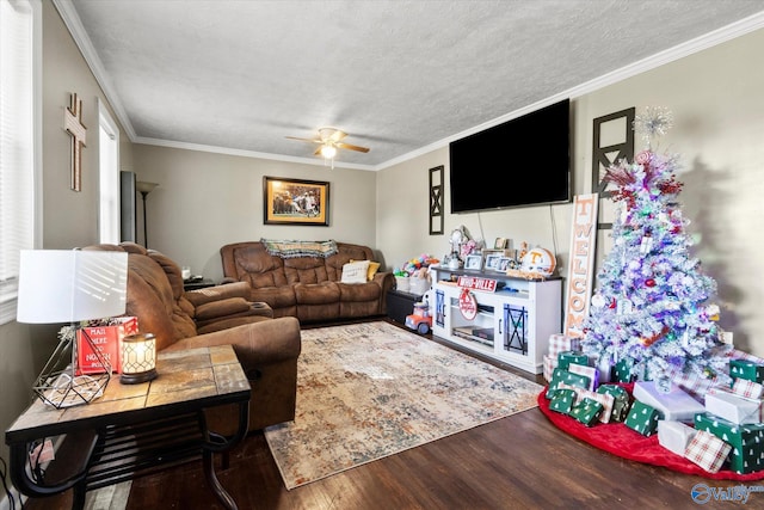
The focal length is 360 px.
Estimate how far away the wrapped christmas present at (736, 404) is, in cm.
182.2
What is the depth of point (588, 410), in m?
2.148
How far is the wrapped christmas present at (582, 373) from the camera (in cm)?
243.0
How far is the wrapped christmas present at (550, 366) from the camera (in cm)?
281.2
